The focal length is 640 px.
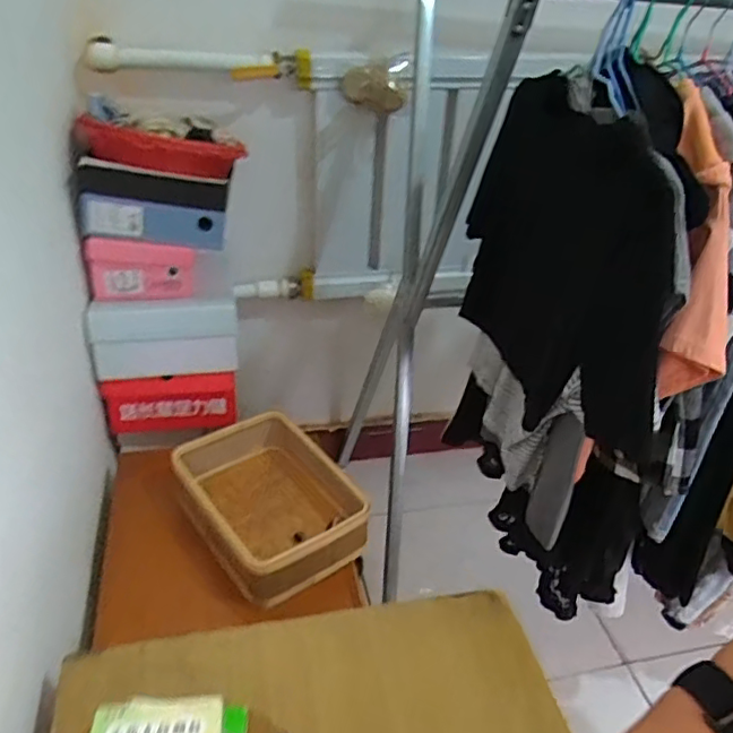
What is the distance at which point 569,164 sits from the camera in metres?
0.774

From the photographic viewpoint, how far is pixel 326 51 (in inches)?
47.91

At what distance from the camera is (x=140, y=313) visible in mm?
1063

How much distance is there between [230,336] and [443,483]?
31.37 inches

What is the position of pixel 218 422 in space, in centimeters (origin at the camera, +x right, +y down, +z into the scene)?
(-27.2, 10.3, 118.1)

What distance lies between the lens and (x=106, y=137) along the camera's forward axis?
0.975 meters

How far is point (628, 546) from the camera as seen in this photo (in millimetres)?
1017

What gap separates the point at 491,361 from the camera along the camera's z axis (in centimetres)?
105.1

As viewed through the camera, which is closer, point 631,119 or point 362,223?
point 631,119

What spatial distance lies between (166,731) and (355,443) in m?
1.275

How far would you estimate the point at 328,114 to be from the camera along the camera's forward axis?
1224mm

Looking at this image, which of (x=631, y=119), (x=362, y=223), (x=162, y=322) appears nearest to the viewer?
(x=631, y=119)

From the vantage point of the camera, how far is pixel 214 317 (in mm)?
1074

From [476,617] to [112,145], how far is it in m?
0.846

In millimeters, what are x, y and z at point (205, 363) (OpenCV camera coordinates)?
(-277, -5, 1103)

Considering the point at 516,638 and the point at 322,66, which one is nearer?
the point at 516,638

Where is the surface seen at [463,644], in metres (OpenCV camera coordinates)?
(0.108, 0.311, 0.717)

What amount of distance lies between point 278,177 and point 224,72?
229 mm

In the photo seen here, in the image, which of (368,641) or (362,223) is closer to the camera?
(368,641)

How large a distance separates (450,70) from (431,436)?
97.0cm

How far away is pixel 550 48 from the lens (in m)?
1.169

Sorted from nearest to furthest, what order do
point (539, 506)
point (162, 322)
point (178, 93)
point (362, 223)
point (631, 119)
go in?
point (631, 119)
point (539, 506)
point (162, 322)
point (178, 93)
point (362, 223)

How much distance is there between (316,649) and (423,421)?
44.46 inches
